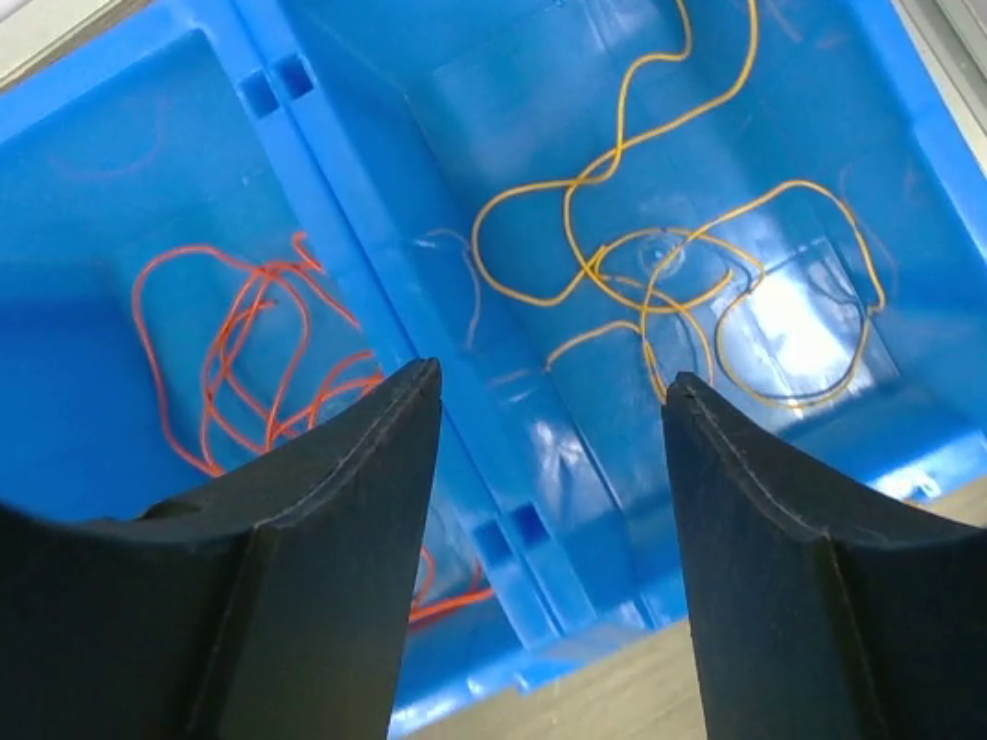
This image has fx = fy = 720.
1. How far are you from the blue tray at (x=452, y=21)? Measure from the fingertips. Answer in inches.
6.6
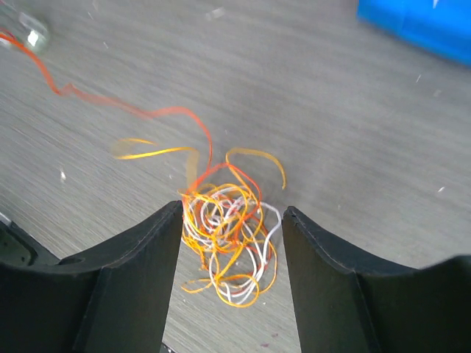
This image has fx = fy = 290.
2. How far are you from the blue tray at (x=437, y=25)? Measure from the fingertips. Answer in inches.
9.0
